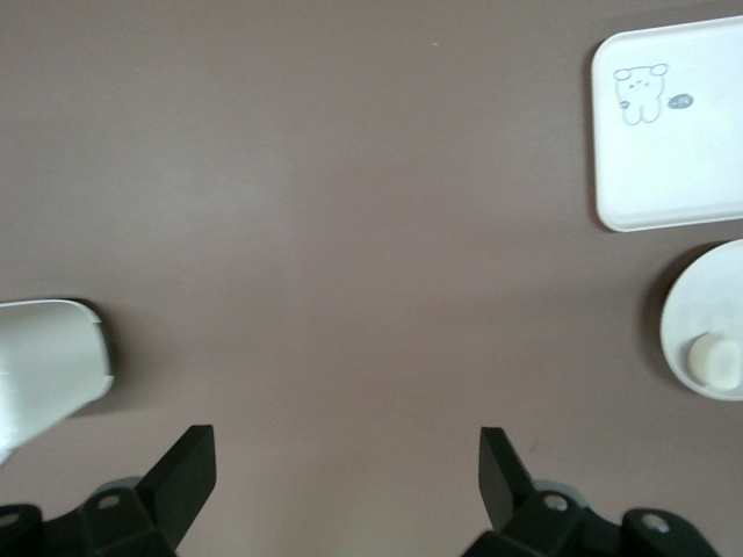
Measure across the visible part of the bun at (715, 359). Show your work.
Real span ≈ 6.9 cm
Edge pixels: (715, 333), (715, 391)
Span in pixels = 391 - 333 = 58 px
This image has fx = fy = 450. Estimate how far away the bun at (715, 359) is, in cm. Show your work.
Distance from the camera = focal length · real span / span in pixels = 450 · 6.9 / 58 = 53.5 cm
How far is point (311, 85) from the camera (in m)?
0.518
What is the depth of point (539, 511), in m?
0.102
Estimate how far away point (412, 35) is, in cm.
50.6
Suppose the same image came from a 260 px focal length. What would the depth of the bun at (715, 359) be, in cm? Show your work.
Distance from the camera = focal length · real span / span in pixels = 260 · 6.9 / 58 = 30.9 cm
